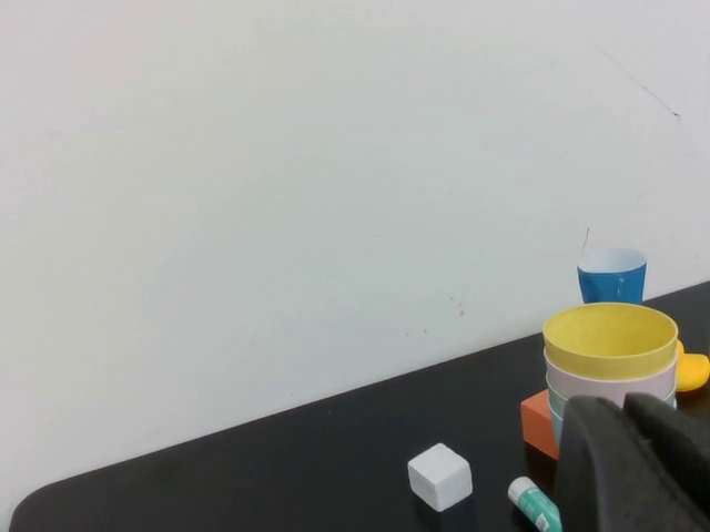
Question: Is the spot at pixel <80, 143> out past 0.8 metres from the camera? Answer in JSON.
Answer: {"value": false}

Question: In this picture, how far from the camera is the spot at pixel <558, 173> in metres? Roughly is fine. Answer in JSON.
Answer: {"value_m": 0.70}

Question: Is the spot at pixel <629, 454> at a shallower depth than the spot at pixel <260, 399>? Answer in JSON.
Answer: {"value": true}

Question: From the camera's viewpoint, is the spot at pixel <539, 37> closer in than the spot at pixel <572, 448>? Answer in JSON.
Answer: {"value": false}

